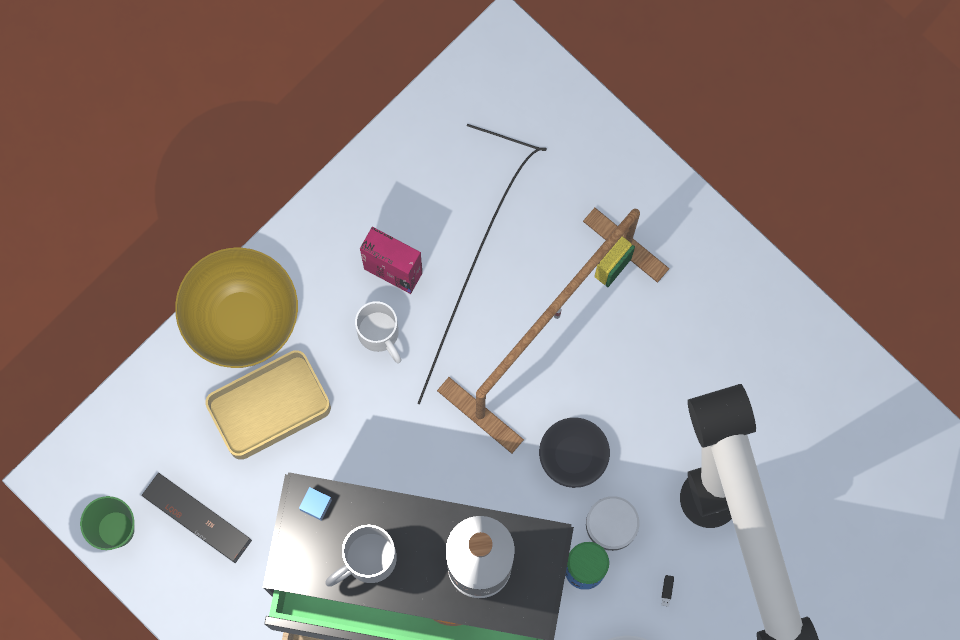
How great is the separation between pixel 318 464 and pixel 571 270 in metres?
0.524

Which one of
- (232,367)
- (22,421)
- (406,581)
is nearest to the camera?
(406,581)

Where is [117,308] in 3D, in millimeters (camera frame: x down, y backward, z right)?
(-22, -4623, -696)

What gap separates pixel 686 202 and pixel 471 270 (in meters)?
0.375

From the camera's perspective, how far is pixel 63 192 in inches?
183.70

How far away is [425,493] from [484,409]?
0.183 meters

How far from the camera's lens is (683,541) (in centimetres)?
388.7

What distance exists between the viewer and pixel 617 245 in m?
3.828

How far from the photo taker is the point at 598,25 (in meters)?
4.734

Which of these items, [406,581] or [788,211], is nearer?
[406,581]

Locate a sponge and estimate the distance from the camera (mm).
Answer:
[614,262], 3822 mm

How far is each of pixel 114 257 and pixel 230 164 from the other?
0.942 feet

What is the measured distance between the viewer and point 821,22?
4.737 m

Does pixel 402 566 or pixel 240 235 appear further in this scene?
pixel 240 235

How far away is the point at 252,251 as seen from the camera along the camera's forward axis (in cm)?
389.8

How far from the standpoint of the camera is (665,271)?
155.88 inches

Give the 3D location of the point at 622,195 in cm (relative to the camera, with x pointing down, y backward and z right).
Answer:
(-20.6, -399.5, 23.6)

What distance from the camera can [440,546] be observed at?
3.321 metres
